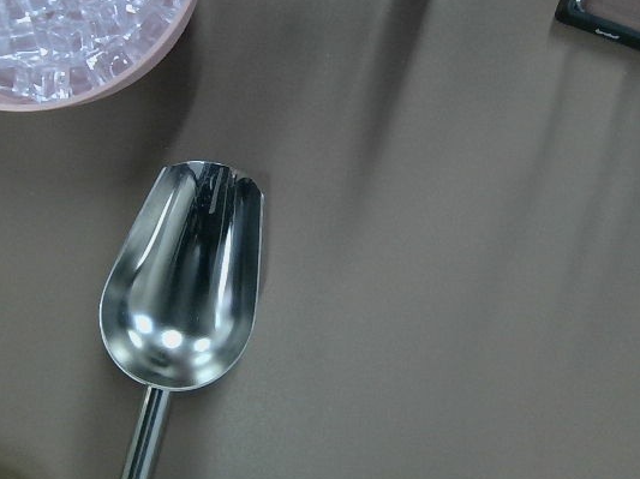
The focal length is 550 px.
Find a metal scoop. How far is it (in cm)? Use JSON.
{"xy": [177, 311], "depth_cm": 36.3}
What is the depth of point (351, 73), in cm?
38.3
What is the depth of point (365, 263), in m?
0.386
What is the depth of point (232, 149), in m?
0.387
